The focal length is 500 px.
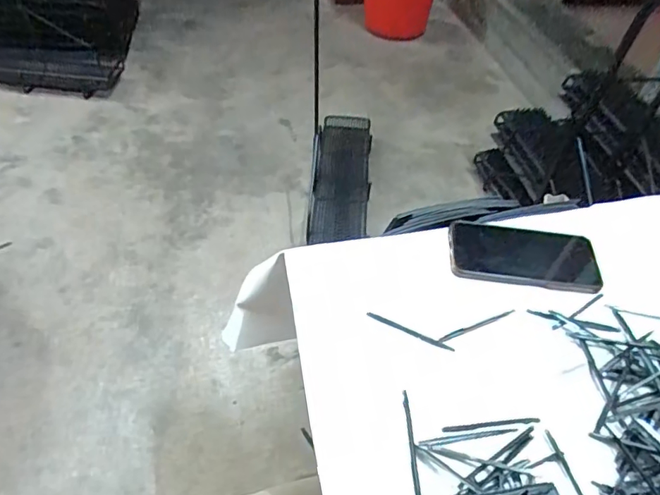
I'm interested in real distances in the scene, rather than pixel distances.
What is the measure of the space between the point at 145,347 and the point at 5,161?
83.0 centimetres

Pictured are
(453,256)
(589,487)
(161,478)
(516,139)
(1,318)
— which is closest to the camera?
(589,487)

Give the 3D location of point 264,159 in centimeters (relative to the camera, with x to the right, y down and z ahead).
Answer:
(-20.8, -28.0, 158.9)

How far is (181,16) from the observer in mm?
2610

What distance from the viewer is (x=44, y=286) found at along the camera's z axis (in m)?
1.196

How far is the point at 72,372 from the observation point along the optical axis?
108.3 centimetres

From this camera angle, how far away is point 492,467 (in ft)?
1.343

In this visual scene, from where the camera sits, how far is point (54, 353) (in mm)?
1100

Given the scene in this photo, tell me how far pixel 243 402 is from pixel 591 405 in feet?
2.541

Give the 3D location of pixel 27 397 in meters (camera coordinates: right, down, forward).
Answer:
(-0.639, 0.317, 1.053)

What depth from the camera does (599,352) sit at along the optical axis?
48.7 cm

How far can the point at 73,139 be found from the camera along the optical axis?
157.8 cm

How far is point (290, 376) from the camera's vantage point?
1.111m

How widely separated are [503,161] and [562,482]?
132.3 centimetres

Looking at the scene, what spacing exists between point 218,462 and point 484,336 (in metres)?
0.698

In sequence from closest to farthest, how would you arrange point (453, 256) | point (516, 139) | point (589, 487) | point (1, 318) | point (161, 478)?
point (589, 487), point (453, 256), point (161, 478), point (1, 318), point (516, 139)

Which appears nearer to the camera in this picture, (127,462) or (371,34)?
(127,462)

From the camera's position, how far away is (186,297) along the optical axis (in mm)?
1217

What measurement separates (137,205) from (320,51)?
3.438 ft

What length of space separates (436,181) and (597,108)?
569 millimetres

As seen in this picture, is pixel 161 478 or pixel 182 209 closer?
pixel 161 478

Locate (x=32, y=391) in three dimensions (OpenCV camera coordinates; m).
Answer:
(-0.632, 0.306, 1.059)

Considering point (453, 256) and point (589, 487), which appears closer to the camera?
point (589, 487)
